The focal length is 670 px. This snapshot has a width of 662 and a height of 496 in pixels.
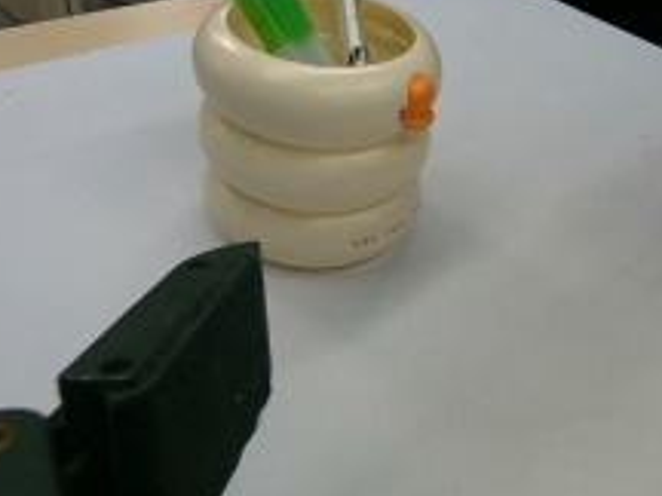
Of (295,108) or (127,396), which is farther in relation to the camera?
(295,108)

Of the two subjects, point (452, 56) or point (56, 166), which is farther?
point (452, 56)

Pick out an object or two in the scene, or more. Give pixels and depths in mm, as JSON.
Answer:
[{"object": "holder", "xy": [314, 124], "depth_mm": 252}]

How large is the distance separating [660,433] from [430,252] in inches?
5.19

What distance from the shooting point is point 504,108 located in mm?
437

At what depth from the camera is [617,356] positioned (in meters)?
0.276

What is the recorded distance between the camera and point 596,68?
49.7 centimetres

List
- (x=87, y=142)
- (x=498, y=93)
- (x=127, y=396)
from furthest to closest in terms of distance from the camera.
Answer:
(x=498, y=93)
(x=87, y=142)
(x=127, y=396)

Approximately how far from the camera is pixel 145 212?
335 millimetres

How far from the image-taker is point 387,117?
253mm

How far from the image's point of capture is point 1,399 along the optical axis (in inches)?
10.01

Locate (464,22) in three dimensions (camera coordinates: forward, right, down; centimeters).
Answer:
(54.4, 11.3, -19.0)

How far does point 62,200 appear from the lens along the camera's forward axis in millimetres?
339

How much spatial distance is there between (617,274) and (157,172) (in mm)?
240

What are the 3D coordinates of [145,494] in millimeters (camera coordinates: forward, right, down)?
(71, -18, 25)

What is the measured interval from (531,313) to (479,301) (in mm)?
24

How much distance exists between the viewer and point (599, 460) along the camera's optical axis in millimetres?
238

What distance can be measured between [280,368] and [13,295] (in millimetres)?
112
